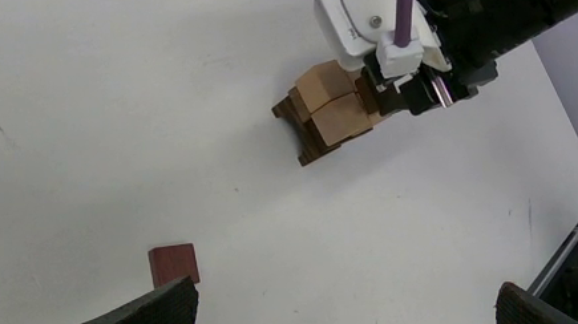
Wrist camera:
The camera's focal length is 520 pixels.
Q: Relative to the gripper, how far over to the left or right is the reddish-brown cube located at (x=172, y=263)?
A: Left 13.1 cm.
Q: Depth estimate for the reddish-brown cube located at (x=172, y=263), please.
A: 36.6 cm.
